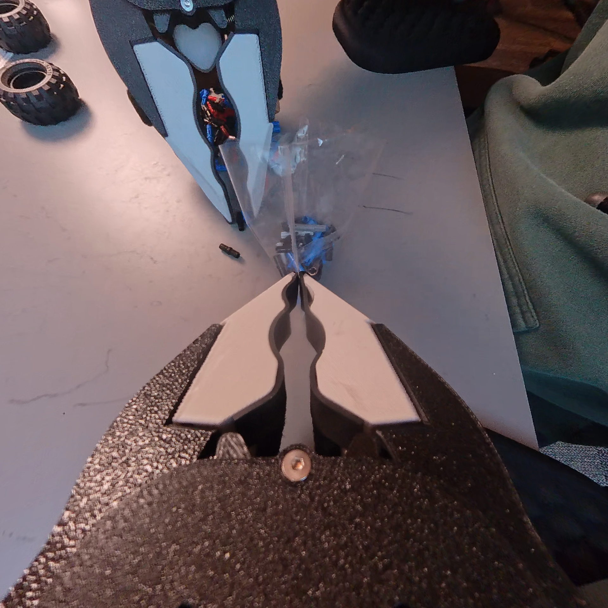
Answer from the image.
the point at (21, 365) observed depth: 16 cm
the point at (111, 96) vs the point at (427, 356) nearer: the point at (427, 356)
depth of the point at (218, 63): 14 cm
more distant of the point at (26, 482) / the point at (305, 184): the point at (305, 184)
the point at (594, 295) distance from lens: 17 cm
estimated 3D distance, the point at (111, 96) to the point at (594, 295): 43 cm
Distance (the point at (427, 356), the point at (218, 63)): 22 cm
